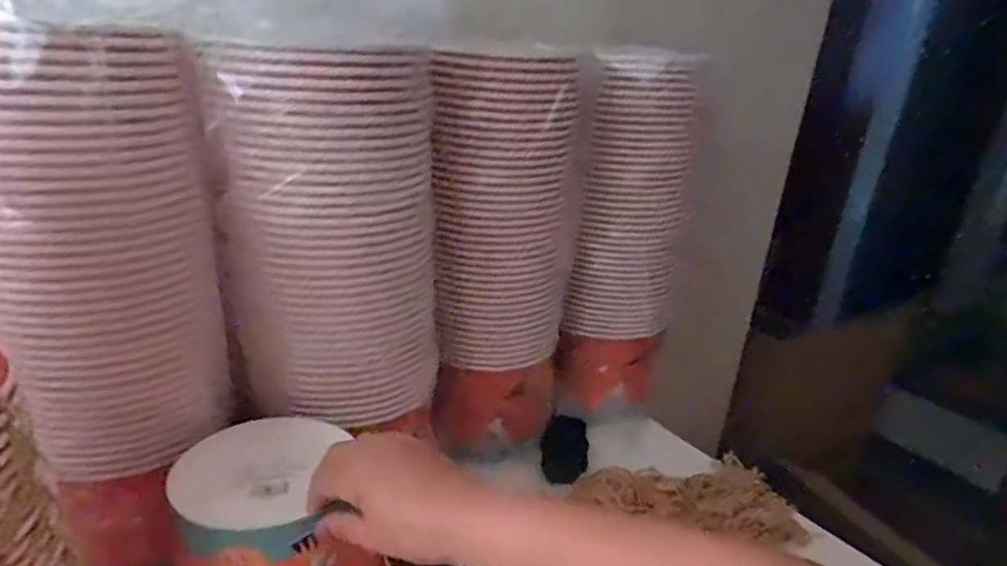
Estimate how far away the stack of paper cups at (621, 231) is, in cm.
69.7
